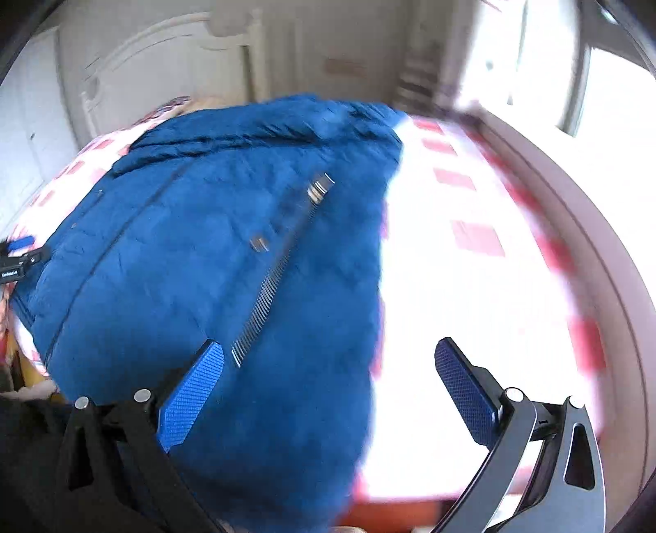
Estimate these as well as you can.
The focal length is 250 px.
Question: Is the spot at pixel <300, 486> or the spot at pixel <223, 69> the nearer one?
Answer: The spot at pixel <300, 486>.

Question: The spot at pixel <487, 411> and the spot at pixel <243, 175>: how much farther off is the second one? I need it in cm.
Answer: 19.1 cm.

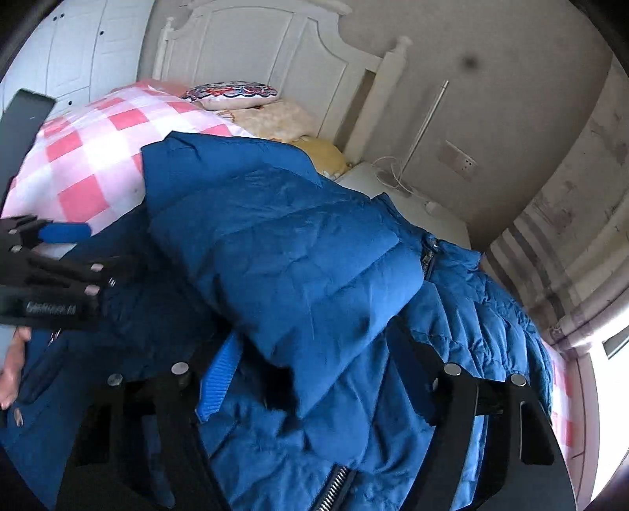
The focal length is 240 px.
Question: Is the spot at pixel <254, 93> or the spot at pixel <346, 101> the nearer one?
Answer: The spot at pixel <254, 93>.

Question: The spot at pixel <283, 329> and the spot at pixel <467, 240>: how much farther off is the second one? I need it in cm.
Answer: 68.2 cm.

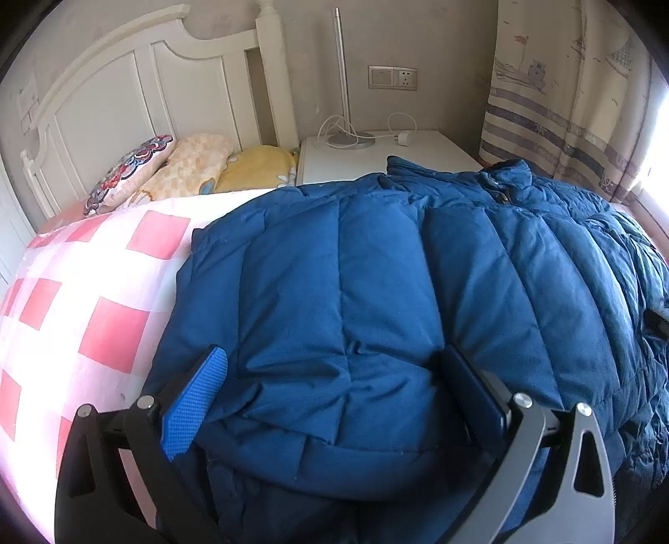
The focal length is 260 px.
Question: Is the spot at pixel <203, 163> or the spot at pixel <118, 310> the nearer one?
Answer: The spot at pixel <118, 310>.

Question: The spot at pixel <430, 377> and the spot at pixel <154, 302>: how much farther off is the second one? I need it in cm.
Answer: 7.7 cm.

